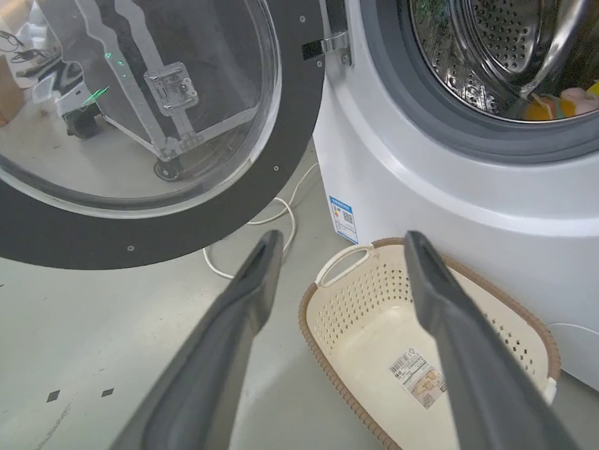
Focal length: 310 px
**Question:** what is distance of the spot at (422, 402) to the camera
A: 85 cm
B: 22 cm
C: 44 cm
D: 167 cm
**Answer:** C

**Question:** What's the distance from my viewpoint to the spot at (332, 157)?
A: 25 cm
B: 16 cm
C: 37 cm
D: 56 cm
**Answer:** D

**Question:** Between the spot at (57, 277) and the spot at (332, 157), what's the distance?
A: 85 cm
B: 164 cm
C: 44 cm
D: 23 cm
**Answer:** A

